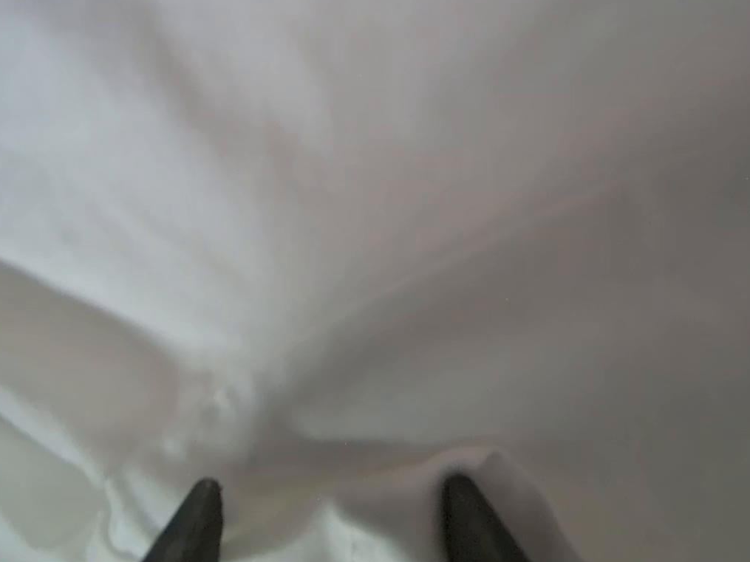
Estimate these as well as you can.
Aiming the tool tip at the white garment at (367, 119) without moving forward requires 0.7 centimeters right and 6.3 centimeters up.
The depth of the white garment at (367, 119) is 8.8 centimeters.
